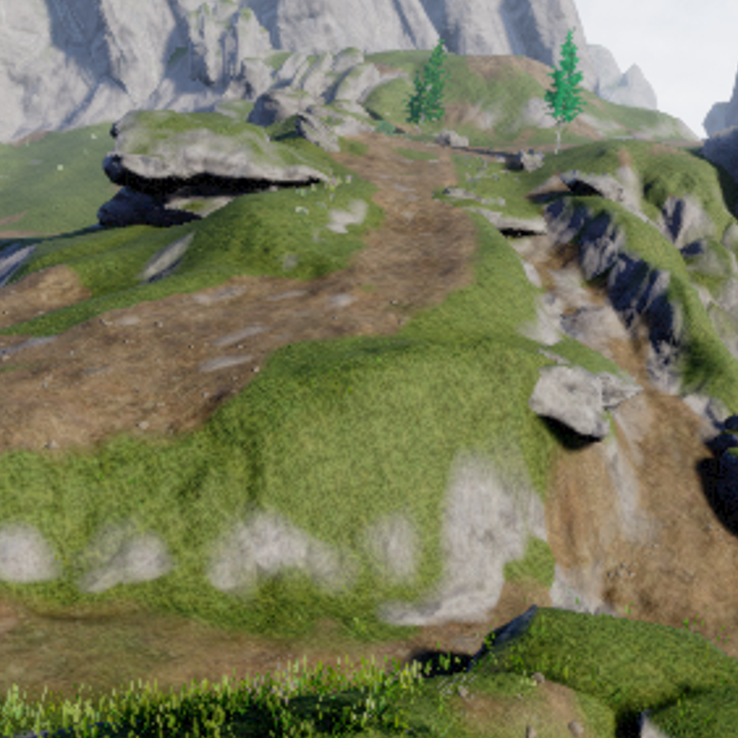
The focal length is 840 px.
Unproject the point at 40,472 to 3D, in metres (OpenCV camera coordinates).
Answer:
(-9.04, 2.66, 26.50)

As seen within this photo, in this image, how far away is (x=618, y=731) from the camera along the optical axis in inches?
742

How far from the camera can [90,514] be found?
26286 millimetres

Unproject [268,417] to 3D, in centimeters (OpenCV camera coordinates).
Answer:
(-306, 137, 2864)

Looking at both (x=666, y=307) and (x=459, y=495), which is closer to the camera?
(x=459, y=495)

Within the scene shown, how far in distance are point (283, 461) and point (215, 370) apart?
5.35 meters

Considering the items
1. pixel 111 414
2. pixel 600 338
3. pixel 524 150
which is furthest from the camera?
pixel 524 150

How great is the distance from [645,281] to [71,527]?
31.9 m

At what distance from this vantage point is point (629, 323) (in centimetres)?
4425

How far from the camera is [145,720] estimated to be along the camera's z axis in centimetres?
1700

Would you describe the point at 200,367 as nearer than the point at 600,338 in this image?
Yes

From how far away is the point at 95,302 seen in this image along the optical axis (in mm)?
37958

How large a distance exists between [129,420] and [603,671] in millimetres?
16835

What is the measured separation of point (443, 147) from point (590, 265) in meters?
26.1

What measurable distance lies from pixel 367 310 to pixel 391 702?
21883mm

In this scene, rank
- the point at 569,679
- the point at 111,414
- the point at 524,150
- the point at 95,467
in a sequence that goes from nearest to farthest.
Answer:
the point at 569,679 → the point at 95,467 → the point at 111,414 → the point at 524,150

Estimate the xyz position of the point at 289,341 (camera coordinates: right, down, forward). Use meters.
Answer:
(-2.85, -1.23, 33.02)

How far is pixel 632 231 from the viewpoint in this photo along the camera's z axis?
5028cm

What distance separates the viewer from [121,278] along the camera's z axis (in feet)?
150

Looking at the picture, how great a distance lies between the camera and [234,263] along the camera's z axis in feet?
140

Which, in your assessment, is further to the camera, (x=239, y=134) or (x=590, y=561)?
(x=239, y=134)

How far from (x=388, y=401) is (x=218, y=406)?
218 inches

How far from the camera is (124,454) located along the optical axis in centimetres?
2783
